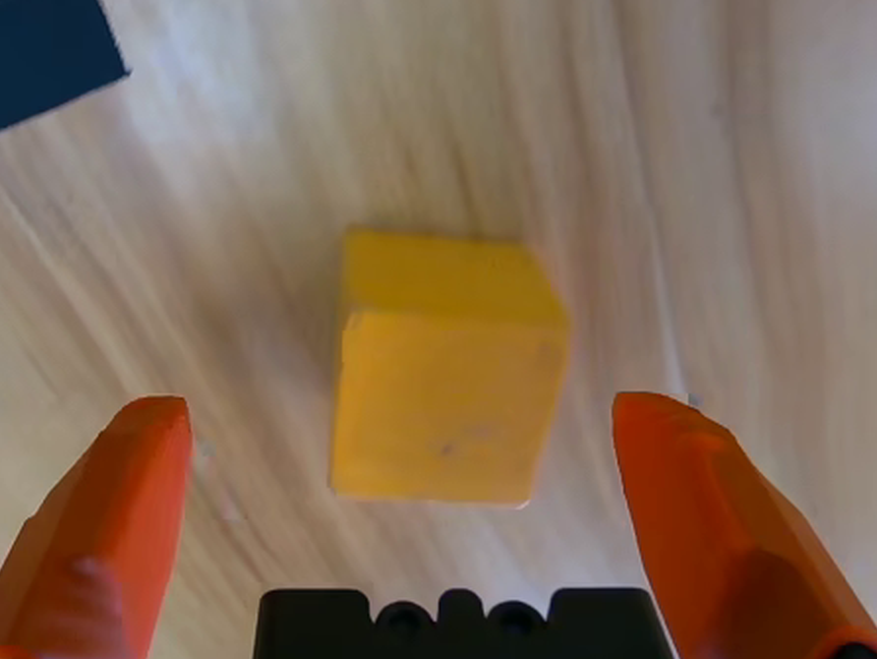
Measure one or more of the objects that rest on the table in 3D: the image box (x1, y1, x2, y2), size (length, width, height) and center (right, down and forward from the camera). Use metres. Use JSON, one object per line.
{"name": "yellow cube", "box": [330, 230, 568, 506], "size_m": [0.040, 0.039, 0.039], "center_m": [-0.001, 0.006, 0.156]}

